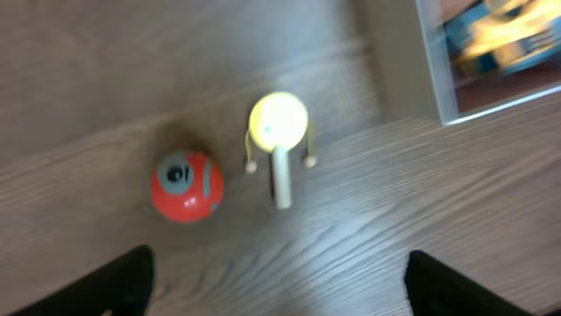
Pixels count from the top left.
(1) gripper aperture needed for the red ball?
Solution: 5.3cm or so.
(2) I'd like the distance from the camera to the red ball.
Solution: It's roughly 21.2cm from the lens.
